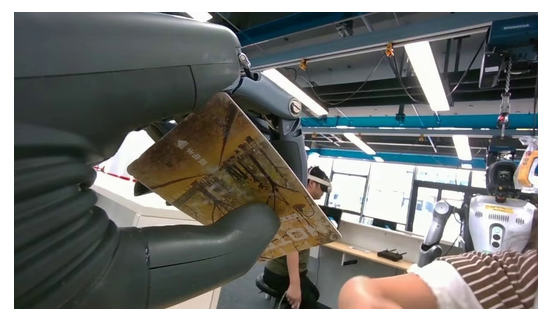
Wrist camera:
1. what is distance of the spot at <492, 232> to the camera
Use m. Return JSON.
{"value_m": 1.36}
